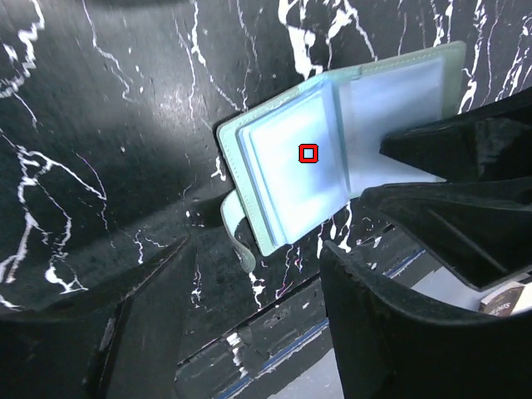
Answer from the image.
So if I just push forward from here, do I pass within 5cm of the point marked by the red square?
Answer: yes
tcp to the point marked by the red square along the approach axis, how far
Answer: Looks like 8cm.
